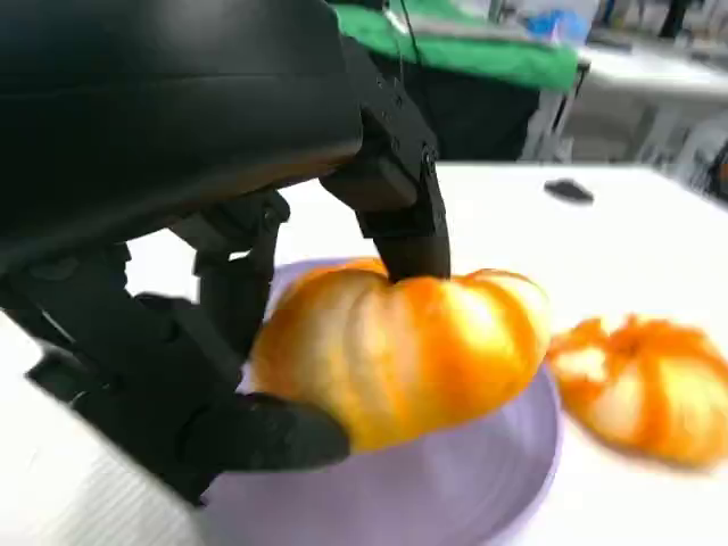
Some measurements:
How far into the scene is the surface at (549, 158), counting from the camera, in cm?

approximately 93.8 cm

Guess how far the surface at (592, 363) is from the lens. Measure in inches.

approximately 9.6 in

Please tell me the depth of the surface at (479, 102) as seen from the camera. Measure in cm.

approximately 81.5 cm

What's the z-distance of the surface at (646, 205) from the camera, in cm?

approximately 53.3 cm

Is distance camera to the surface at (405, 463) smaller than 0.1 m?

no

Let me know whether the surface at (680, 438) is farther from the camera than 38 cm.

no

